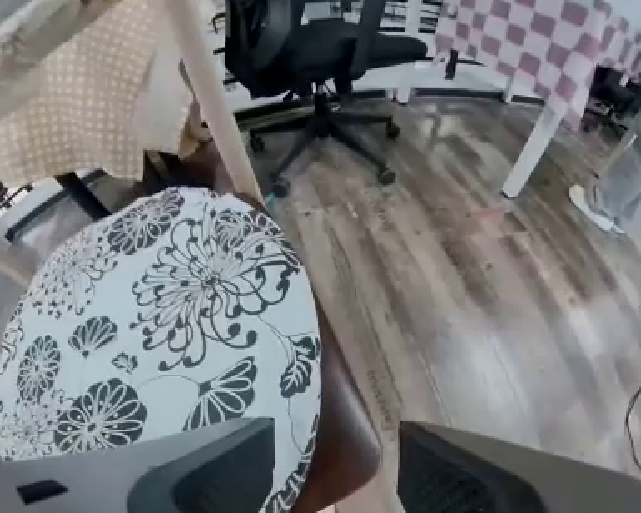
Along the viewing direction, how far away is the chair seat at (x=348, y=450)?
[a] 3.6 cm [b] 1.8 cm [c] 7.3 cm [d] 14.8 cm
[d]
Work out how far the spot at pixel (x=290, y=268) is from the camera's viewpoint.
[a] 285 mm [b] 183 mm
[b]
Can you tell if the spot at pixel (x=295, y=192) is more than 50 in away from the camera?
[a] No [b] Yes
[a]
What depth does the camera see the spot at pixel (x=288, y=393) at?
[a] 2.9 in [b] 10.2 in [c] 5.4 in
[c]
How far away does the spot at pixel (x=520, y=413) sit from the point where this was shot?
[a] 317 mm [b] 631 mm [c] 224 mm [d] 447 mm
[d]
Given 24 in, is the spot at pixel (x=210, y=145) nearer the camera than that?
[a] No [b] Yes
[a]
